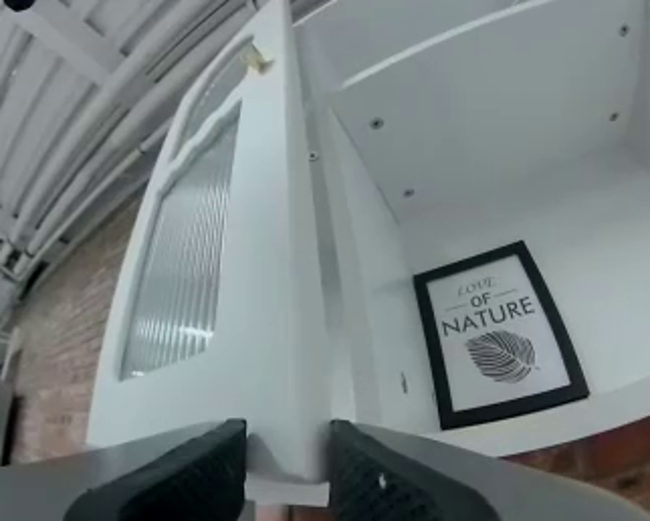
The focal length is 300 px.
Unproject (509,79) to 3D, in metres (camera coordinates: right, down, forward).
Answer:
(0.203, -0.194, 0.285)

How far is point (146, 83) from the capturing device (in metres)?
1.302

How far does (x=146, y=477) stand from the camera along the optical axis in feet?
0.181

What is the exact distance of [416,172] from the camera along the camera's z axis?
1.286 feet

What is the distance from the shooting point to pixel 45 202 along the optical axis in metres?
1.601

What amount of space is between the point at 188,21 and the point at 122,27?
1.962ft

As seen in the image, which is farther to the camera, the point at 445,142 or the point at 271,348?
the point at 445,142

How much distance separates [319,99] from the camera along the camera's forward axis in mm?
289

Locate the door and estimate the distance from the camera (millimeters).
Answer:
(231,289), 145 millimeters

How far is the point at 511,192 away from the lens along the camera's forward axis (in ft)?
1.317

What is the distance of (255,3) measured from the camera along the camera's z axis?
88.1 cm

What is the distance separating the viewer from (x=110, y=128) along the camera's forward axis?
4.768ft

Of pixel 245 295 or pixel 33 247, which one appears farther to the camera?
pixel 33 247

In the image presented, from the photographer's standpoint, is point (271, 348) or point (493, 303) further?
point (493, 303)

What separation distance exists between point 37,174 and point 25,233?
450 mm

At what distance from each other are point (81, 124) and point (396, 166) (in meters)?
1.480

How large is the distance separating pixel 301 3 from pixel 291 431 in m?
1.292

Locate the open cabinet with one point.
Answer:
(576, 164)

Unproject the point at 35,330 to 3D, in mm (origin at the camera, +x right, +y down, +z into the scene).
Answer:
(-2082, 494, 1597)
